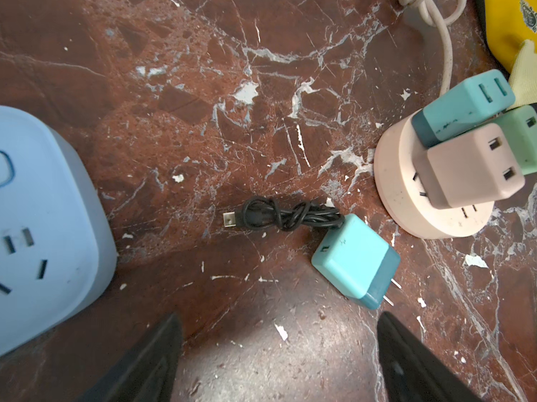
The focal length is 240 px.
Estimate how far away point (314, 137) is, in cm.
19.2
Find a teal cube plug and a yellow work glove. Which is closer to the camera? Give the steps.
Teal cube plug: pixel (356, 259), depth ≈ 15.2 cm
Yellow work glove: pixel (513, 6), depth ≈ 28.6 cm
Depths: 15.2 < 28.6
Answer: teal cube plug
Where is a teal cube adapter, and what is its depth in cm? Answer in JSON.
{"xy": [480, 97], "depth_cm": 14.8}
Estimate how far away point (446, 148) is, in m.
0.156
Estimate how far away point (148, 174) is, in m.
0.149
